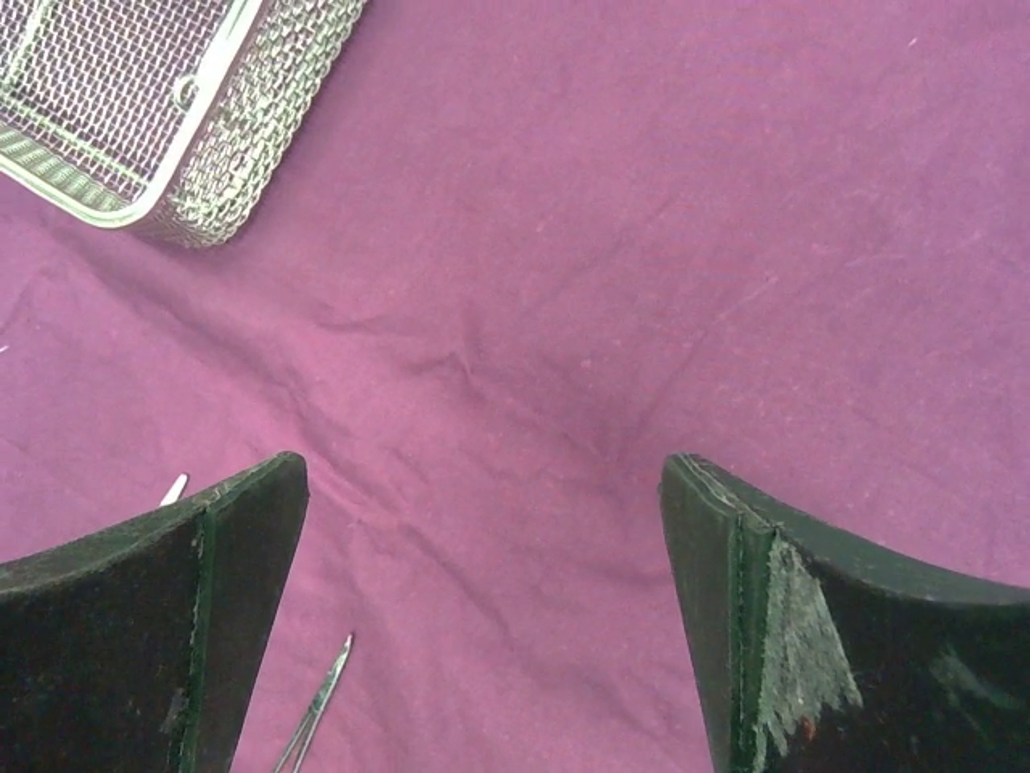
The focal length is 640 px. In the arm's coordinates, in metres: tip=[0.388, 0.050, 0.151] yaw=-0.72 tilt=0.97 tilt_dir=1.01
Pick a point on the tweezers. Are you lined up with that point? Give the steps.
Tweezers: at (301, 739)
Where the gripper would land if lowered straight down: (554, 451)
Offset right in the image ≈ -0.123 m
Offset up in the image ≈ -0.139 m
Image right, in the arm's axes = (cos(yaw), sin(yaw)) = (cos(-0.72), sin(-0.72)) = (0.752, -0.659)
Image up, in the arm's axes = (-sin(yaw), cos(yaw)) = (0.659, 0.752)
Move = offset right × image right + offset up × image up = -0.123 × (0.752, -0.659) + (-0.139) × (0.659, 0.752) = (-0.184, -0.023) m
Target = tip + move = (0.388, 0.050) + (-0.184, -0.023) = (0.204, 0.027) m
Length of the move = √((-0.184)² + (-0.023)²) = 0.185 m
Lined up (within 0.02 m)? 0.185 ≥ 0.02, so no
